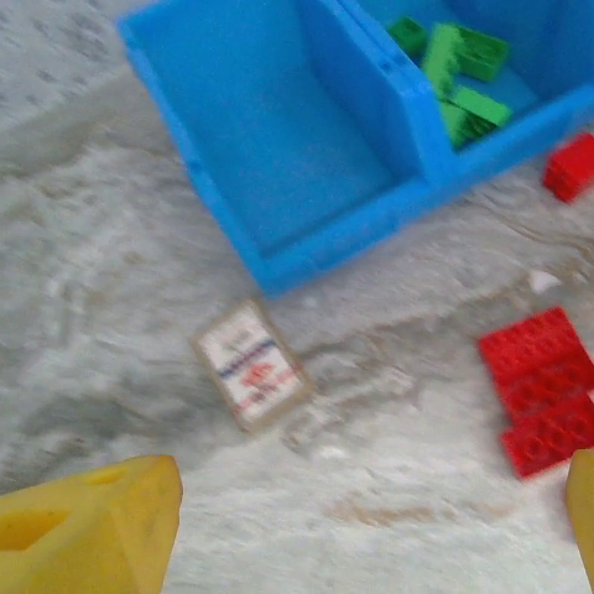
Compared to the bright blue rectangular plastic tray @ (306,126), is the smaller green brick @ (483,55) more to the left or to the right in this photo? Answer in JSON.
Answer:
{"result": "right"}
To avoid the bright blue rectangular plastic tray @ (306,126), does the gripper need to move down or up in the image? Answer in JSON.
Answer:
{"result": "down"}
